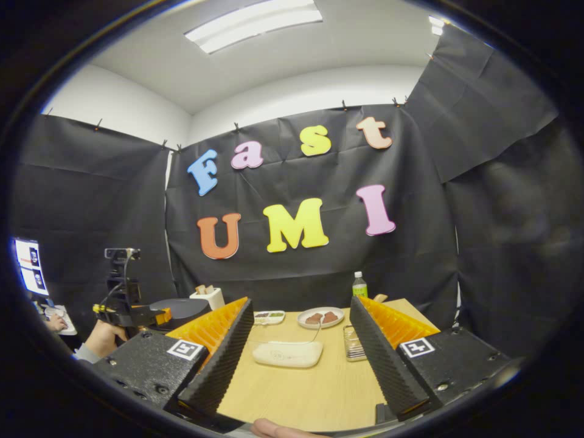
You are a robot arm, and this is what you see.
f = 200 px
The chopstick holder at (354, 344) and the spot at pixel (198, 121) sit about 2.68 m from each other.
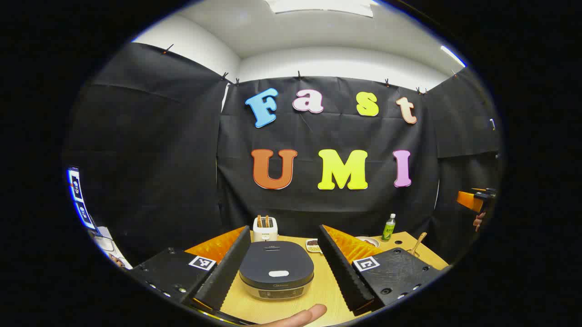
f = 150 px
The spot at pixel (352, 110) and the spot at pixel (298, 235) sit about 1.04 m from each other.
